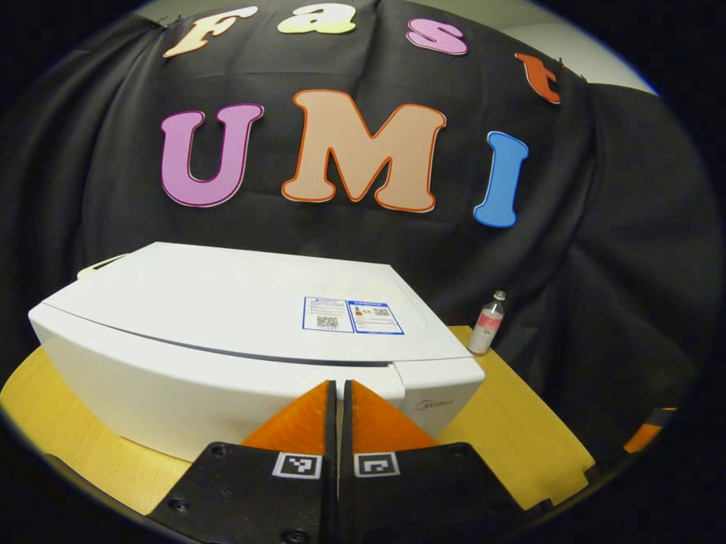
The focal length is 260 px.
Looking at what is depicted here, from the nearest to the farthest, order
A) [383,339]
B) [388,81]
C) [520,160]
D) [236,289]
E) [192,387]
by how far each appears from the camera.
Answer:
[192,387]
[383,339]
[236,289]
[388,81]
[520,160]

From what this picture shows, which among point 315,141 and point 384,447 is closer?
point 384,447

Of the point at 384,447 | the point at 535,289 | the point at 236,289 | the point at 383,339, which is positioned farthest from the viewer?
the point at 535,289

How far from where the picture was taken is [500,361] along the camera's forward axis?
55.7 cm

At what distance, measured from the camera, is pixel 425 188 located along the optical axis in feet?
1.83

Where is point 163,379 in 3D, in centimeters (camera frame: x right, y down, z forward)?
(-12.0, 7.6, 11.0)

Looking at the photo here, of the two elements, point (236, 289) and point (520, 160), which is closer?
point (236, 289)

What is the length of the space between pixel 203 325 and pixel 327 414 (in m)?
0.12

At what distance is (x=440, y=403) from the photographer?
166 millimetres

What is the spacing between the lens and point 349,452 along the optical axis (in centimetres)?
7.2

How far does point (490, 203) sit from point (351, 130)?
38.9 cm

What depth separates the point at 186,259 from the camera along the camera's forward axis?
0.27 m

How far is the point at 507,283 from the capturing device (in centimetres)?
66.6

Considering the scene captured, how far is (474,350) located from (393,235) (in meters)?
0.38

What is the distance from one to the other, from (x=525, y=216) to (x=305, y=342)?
679 mm

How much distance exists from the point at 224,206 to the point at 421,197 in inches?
18.28

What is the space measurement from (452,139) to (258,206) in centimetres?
49.6

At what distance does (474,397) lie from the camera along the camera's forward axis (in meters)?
0.43

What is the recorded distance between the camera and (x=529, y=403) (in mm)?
395

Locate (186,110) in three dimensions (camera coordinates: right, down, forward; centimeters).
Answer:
(-44.9, -48.9, 42.9)

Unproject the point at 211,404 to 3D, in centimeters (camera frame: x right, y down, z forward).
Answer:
(-9.2, 9.4, 12.1)

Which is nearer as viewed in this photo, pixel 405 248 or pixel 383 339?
pixel 383 339

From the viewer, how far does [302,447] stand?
7.5 cm
